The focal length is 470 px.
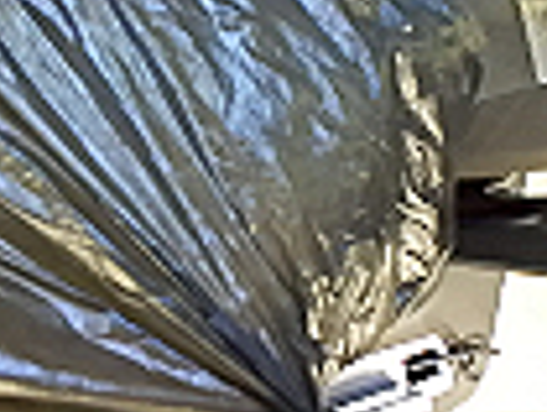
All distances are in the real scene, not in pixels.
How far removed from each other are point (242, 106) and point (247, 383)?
0.251 feet

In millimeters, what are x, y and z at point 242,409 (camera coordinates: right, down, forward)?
(-9, 54, 126)

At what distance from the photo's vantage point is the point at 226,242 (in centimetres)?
13.7

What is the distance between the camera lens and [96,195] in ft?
0.394

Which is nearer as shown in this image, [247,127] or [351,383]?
[247,127]

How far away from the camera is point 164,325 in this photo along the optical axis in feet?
0.398

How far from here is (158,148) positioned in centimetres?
12.7

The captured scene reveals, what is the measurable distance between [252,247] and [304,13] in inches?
2.93

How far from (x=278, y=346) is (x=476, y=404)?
56.8 centimetres

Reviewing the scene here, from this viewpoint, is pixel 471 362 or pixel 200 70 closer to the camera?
pixel 200 70

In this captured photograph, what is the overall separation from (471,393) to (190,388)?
0.488m

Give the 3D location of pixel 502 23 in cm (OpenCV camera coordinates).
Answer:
(25.8, -20.8, 57.7)

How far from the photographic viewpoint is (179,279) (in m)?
0.124

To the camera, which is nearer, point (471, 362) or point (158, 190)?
point (158, 190)

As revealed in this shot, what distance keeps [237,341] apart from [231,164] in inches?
1.90

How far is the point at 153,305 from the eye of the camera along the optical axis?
4.76 inches

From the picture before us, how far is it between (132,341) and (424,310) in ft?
1.446

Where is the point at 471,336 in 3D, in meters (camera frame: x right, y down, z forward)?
(0.207, 0.139, 0.532)

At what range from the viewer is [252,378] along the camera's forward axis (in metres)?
0.125

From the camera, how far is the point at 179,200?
126 mm

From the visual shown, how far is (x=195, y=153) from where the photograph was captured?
130mm
